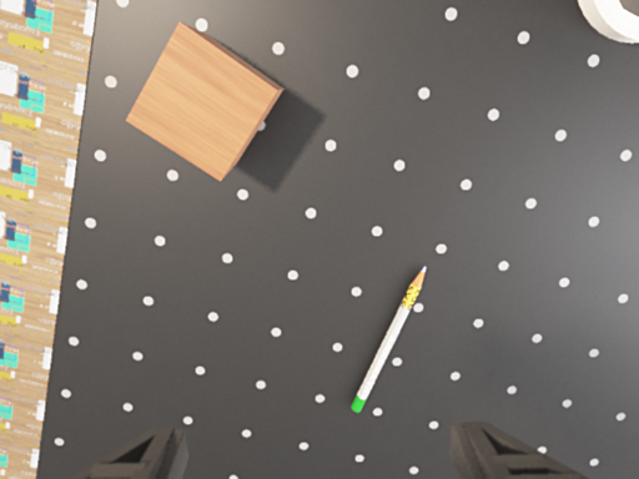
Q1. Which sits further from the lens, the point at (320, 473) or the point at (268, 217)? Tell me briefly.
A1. The point at (320, 473), I'd say.

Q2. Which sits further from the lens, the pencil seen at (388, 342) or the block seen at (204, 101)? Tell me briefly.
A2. The pencil, I'd say.

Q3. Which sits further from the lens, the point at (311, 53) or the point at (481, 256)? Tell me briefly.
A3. The point at (481, 256), I'd say.

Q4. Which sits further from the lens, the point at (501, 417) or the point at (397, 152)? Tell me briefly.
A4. The point at (501, 417), I'd say.

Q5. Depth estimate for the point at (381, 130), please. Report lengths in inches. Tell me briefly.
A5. I'd say 13.0 inches.

